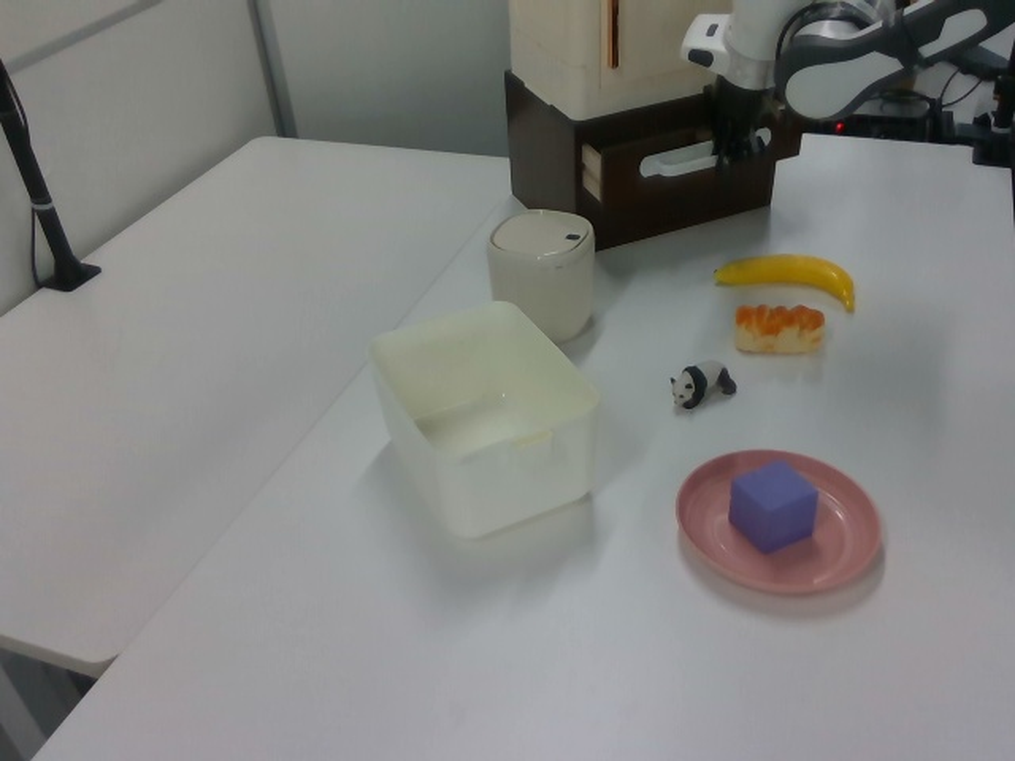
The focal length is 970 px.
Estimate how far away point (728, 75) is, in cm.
117.8
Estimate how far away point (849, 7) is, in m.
1.038
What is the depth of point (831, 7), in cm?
104.5
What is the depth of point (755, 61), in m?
1.138
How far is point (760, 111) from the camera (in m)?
1.229
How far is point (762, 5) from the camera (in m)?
1.072
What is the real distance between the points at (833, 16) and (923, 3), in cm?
10.9
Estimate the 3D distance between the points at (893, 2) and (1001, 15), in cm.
17.7
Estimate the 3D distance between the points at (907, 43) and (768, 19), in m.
0.176
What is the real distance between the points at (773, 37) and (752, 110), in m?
0.124
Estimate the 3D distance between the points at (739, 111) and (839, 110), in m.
0.196
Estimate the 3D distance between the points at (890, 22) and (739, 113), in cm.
27.3
